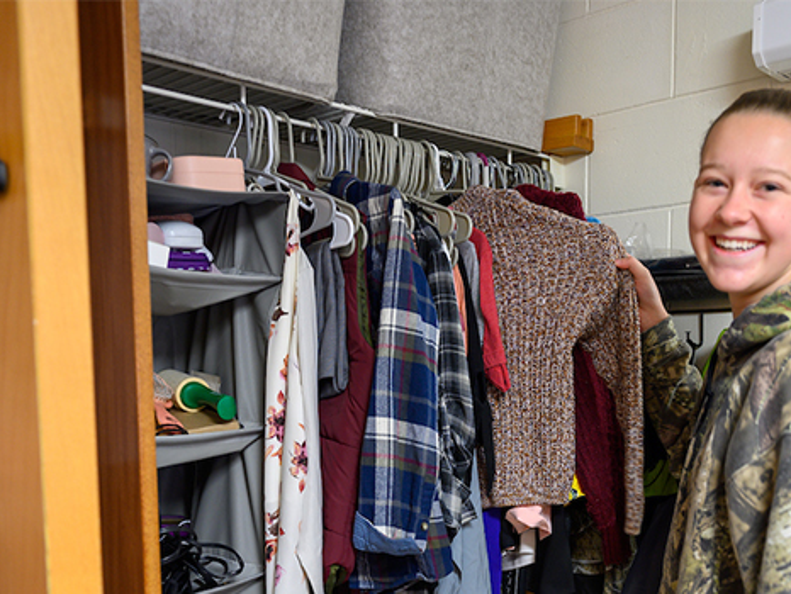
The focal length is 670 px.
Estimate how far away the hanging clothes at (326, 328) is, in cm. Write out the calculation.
Opposite edges: (322, 240), (336, 395)
Actual size ≈ 29.8 cm
Apparent size = sqrt((336 - 322)^2 + (395 - 240)^2) = 156 px
Depth = focal length * actual size / apparent size = 670 * 29.8 / 156 = 128.0 cm
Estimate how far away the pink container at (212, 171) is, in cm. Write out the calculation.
Opposite edges: (171, 170), (244, 175)
Actual size ≈ 12.7 cm
Apparent size = sqrt((244 - 171)^2 + (175 - 170)^2) = 73 px
Depth = focal length * actual size / apparent size = 670 * 12.7 / 73 = 116.6 cm
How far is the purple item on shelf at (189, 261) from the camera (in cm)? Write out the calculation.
Opposite edges: (167, 258), (212, 262)
Actual size ≈ 7.8 cm
Apparent size = sqrt((212 - 167)^2 + (262 - 258)^2) = 45 px
Depth = focal length * actual size / apparent size = 670 * 7.8 / 45 = 116.1 cm
